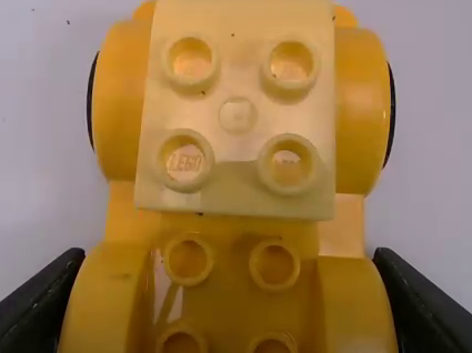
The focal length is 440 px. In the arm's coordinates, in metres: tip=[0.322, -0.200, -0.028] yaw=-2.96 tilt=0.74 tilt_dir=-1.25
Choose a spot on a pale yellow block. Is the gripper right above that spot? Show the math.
Pale yellow block: at (237, 117)
Where the gripper would land: (223, 274)
Offset right in the picture ≈ 0.006 m
Offset up in the picture ≈ 0.026 m
Picture right, in the arm's axes = (cos(yaw), sin(yaw)) = (cos(-2.96), sin(-2.96)) = (-0.984, -0.181)
Picture up, in the arm's axes = (-sin(yaw), cos(yaw)) = (0.181, -0.984)
Move = offset right * picture right + offset up * picture up = 0.006 * (-0.984, -0.181) + 0.026 * (0.181, -0.984) = (-0.001, -0.027) m
Target = tip + move = (0.322, -0.200) + (-0.001, -0.027) = (0.321, -0.227) m
Distance to move = sqrt((-0.001)^2 + (-0.027)^2) = 0.027 m
Lined up (within 0.02 m)? 0.027 >= 0.02, so no
